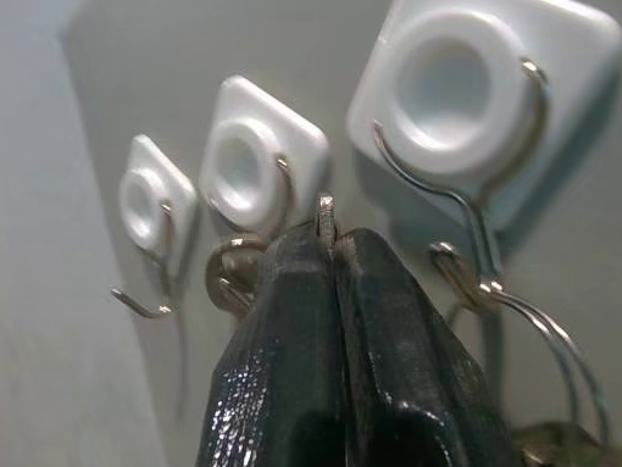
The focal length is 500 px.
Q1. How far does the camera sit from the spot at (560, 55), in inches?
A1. 3.2 inches

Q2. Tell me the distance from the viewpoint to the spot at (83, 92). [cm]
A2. 21.9 centimetres

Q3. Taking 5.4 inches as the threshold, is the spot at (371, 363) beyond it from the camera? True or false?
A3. false

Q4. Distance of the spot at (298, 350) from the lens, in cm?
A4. 6.3 centimetres

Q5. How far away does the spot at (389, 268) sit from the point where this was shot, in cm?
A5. 8.1 centimetres

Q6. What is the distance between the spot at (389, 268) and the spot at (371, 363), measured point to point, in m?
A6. 0.021 metres

